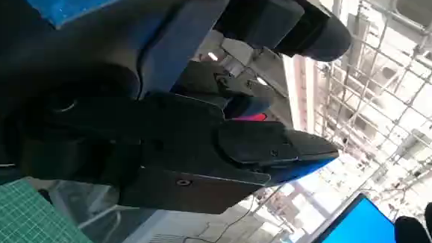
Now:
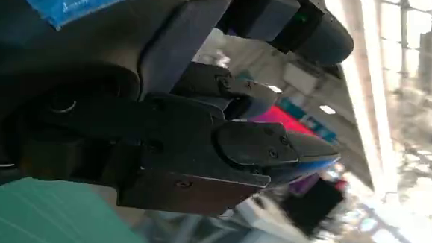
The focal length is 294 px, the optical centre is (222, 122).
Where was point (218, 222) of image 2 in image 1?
hidden
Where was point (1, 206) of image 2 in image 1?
out of view
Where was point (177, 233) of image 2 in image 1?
[97, 192]
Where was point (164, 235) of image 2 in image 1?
[82, 195]
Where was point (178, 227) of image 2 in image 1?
[98, 186]
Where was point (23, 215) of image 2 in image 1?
out of view
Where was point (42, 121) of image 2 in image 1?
on the gripper
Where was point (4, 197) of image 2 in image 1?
out of view
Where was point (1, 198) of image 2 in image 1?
out of view
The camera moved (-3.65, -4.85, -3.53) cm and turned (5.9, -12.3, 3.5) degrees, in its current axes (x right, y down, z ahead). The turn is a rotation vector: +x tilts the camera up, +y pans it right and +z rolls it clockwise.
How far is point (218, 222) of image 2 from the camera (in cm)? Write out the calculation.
Same point in image 1: hidden, so can't triangulate
Depth ≈ 123.8 cm
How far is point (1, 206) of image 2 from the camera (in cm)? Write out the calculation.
Same point in image 1: out of view, so can't triangulate
Depth ≈ 30.3 cm
